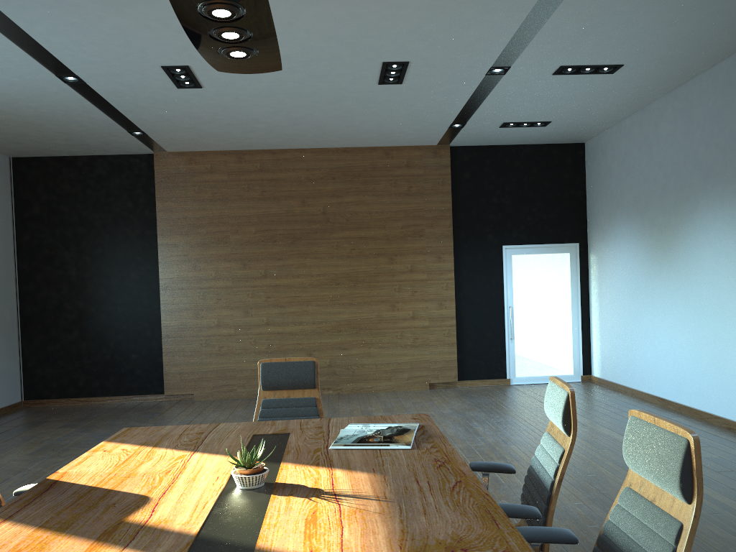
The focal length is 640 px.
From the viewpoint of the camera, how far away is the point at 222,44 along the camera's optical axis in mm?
2494

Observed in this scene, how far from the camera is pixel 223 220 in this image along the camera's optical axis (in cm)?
950

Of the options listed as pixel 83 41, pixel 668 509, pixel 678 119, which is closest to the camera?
pixel 668 509

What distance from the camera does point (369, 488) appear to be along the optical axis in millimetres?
2405

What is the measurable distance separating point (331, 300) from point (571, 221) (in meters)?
3.92

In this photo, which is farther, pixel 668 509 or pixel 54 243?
pixel 54 243

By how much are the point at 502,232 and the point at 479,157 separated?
122cm

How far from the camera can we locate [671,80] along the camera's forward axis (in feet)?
22.8

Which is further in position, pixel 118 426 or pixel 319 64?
pixel 118 426

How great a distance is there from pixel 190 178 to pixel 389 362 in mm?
4055

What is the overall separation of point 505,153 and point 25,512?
8805mm

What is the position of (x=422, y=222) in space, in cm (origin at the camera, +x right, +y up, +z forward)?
(83, 126, 966)

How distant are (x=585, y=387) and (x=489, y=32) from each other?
576 centimetres

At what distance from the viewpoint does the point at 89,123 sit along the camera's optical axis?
7.77 metres

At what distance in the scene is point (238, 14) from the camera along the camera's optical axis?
87.5 inches

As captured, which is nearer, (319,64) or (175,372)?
(319,64)

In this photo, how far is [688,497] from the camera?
5.80ft

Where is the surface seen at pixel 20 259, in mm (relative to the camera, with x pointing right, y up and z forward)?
(-5159, 677, 9452)

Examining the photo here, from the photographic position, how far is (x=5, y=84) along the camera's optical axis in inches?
248

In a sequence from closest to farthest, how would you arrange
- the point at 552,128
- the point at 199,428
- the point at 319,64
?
the point at 199,428
the point at 319,64
the point at 552,128

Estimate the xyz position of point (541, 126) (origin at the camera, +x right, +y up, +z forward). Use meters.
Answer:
(2.38, 2.45, 8.75)

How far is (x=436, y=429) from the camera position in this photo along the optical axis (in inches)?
132

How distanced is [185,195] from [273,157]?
143cm
